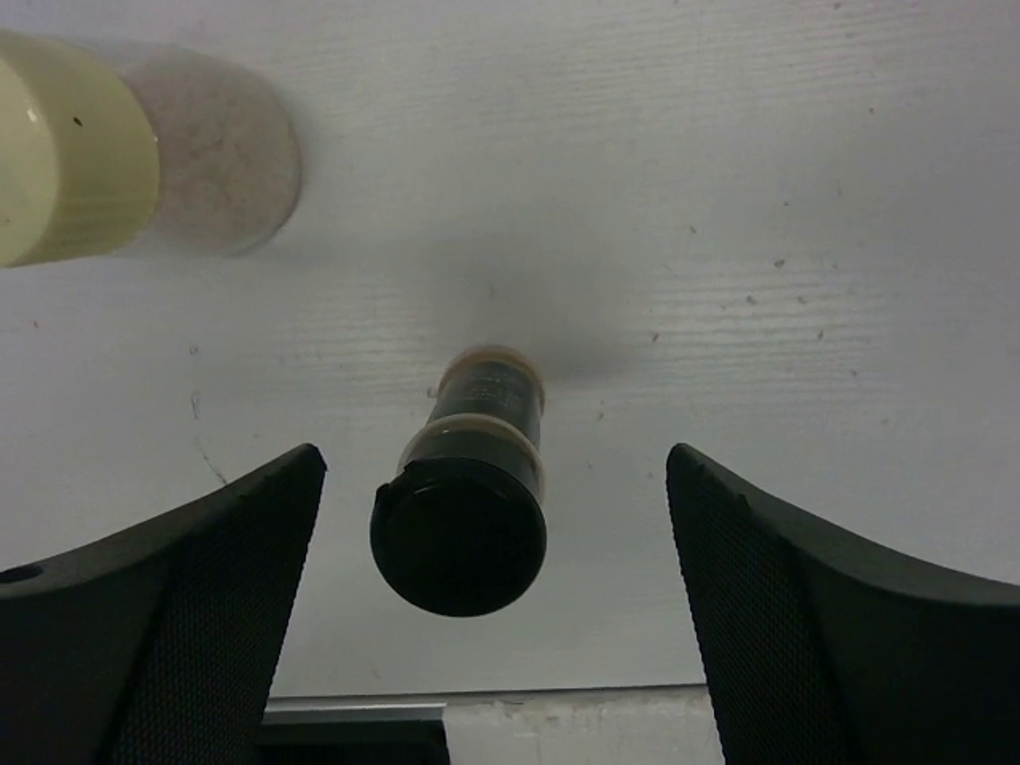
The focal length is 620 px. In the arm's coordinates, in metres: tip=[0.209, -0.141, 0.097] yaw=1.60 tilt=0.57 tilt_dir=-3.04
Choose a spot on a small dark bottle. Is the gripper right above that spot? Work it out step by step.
Small dark bottle: pixel (458, 525)
Going straight down, the gripper lands at: (485, 490)
Offset right in the picture ≈ -0.006 m
Offset up in the picture ≈ -0.004 m
Picture right, in the arm's axes = (cos(yaw), sin(yaw)) = (cos(1.60), sin(1.60)) = (-0.029, 1.000)
Picture up, in the arm's axes = (-sin(yaw), cos(yaw)) = (-1.000, -0.029)
Move = offset right * picture right + offset up * picture up = -0.006 * (-0.029, 1.000) + (-0.004) * (-1.000, -0.029) = (0.004, -0.006) m
Goal = tip + move = (0.209, -0.141) + (0.004, -0.006) = (0.213, -0.147) m
Length of the move = sqrt(0.004^2 + (-0.006)^2) = 0.007 m
Lined up (within 0.02 m)? 0.007 < 0.02, so yes
